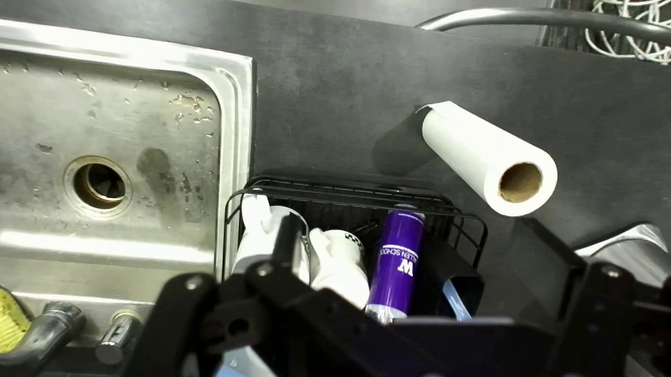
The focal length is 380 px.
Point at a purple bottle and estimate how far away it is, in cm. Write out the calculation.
Pixel: (396, 259)
Opposite edges: (376, 262), (415, 271)
Size in the image = sqrt((415 - 376)^2 + (271 - 262)^2) = 40 px
Physical size ≈ 4.6 cm
Depth = focal length * physical size / size in the image = 380 * 4.6 / 40 = 43.7 cm
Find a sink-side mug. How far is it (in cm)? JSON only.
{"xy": [255, 245], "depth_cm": 41.1}
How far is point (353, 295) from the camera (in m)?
0.434
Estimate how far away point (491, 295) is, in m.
0.642
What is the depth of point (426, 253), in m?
0.468
